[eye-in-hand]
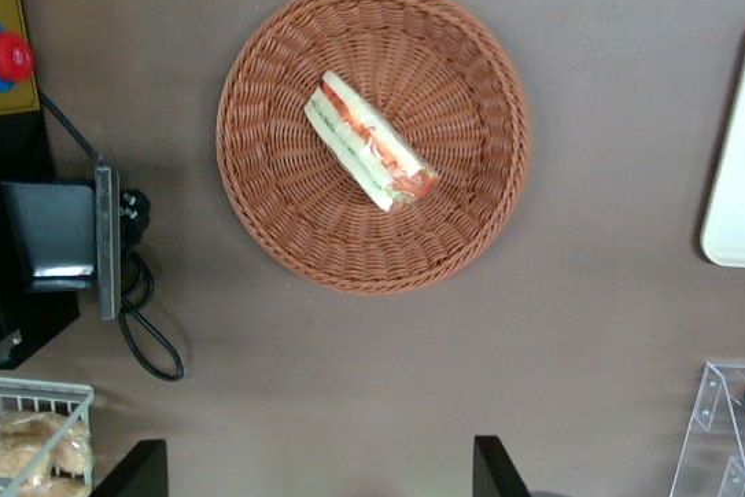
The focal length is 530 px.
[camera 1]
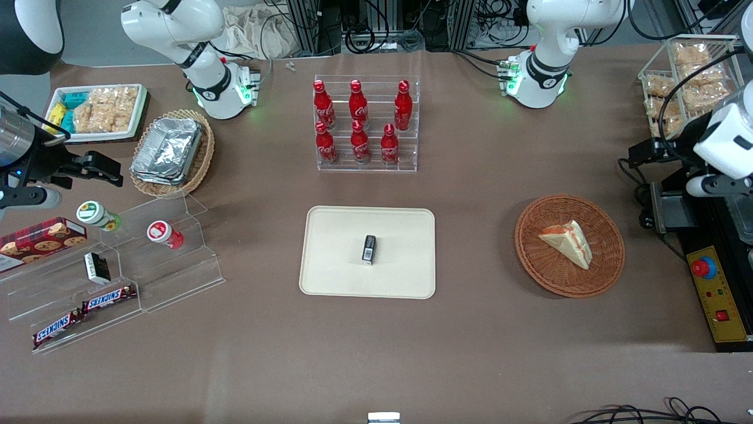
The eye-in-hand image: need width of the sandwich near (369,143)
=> Around 5.5 cm.
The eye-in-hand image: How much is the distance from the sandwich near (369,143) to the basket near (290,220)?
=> Around 15.0 cm.
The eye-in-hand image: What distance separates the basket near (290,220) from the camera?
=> Around 55.4 cm.
